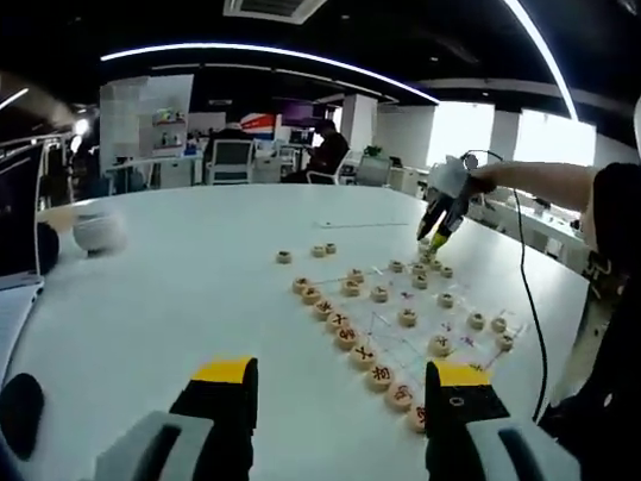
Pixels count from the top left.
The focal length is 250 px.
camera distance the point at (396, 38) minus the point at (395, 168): -1.2m
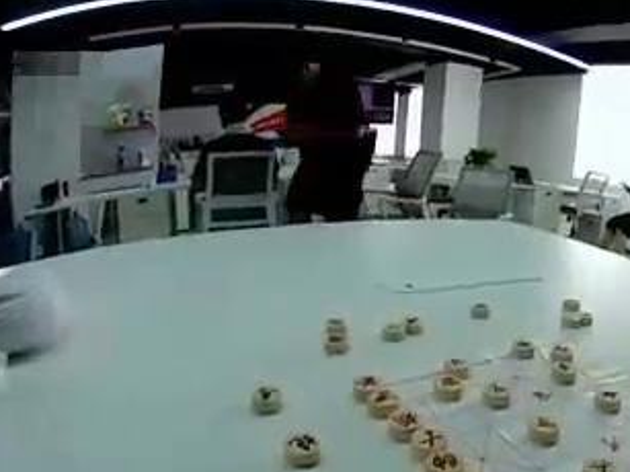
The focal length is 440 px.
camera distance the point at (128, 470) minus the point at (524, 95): -5.3m
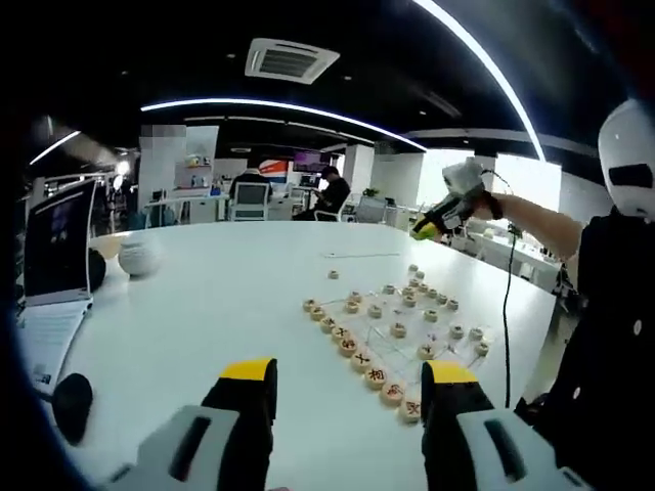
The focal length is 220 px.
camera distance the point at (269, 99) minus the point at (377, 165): -3.3m
